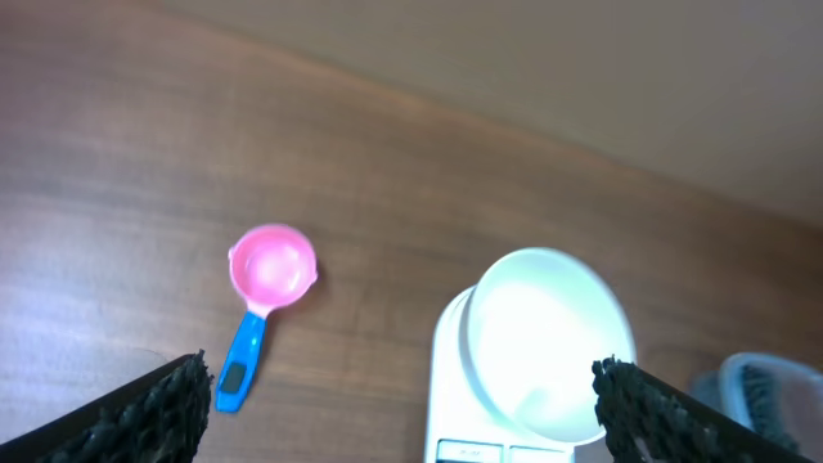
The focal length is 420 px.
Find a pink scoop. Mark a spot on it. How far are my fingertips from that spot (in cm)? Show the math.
Where the fingertips would meet: pixel (408, 380), depth ~ 9.5 cm
Pink scoop: pixel (273, 261), depth ~ 40.0 cm
Ahead = object depth - fingertip depth = 40.0 - 9.5 = 30.5 cm
Right of the fingertips ~ -13.3 cm
Down from the fingertips ~ -0.6 cm
Distance = sqrt(ahead**2 + right**2 + down**2) = sqrt(30.5**2 + (-13.3)**2 + (-0.6)**2) = 33.3 cm
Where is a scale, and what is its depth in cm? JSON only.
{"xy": [476, 432], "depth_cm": 38.4}
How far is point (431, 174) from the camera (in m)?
0.52
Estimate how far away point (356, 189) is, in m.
0.47
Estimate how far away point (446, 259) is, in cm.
47.5
